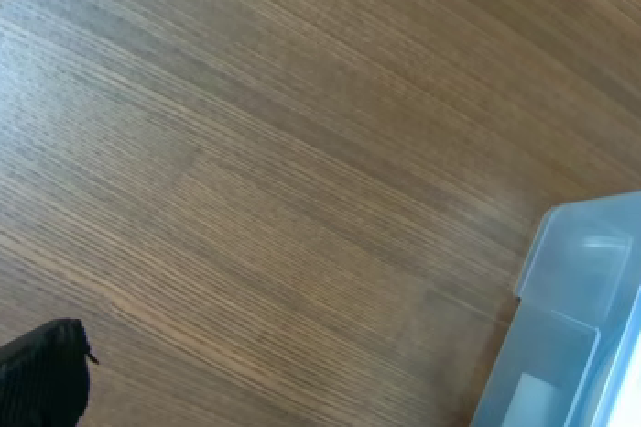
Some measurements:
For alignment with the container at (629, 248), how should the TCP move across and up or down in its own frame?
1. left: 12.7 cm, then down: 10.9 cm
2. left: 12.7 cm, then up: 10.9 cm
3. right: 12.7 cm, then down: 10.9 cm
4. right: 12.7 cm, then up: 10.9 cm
3. right: 12.7 cm, then down: 10.9 cm
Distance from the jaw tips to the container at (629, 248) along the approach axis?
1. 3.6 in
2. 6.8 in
2. 6.8 in
